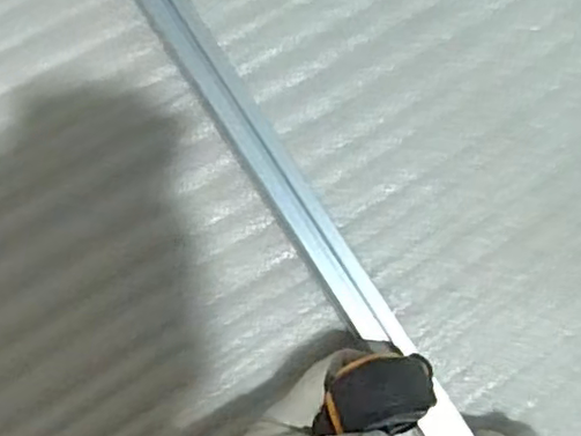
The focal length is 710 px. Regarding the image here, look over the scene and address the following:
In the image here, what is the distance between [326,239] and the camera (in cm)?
51.7

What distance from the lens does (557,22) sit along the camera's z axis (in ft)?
1.94

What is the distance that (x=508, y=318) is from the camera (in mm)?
553

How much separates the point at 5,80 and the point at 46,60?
34 mm

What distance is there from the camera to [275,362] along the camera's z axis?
1.712ft

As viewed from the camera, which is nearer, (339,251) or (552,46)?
(339,251)

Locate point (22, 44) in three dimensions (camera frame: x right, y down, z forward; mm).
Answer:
(-205, -132, 549)

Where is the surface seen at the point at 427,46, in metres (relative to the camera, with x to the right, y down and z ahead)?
(0.112, -0.138, 0.589)

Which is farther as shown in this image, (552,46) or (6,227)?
(552,46)

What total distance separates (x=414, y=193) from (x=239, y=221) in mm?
139

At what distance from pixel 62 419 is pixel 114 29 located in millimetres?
298

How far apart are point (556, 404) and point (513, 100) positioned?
0.24 metres

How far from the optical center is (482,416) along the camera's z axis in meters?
0.54

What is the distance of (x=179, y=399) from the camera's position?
0.52 m

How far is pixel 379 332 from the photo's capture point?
50.7 cm

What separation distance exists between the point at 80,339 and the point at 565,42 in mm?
453

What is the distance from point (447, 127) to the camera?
0.58 metres

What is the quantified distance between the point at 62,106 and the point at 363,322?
0.28 meters

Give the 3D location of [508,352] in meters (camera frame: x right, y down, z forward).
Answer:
(0.169, 0.104, 0.548)

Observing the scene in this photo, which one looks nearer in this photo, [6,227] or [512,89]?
[6,227]

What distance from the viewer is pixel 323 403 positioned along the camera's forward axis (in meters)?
0.47
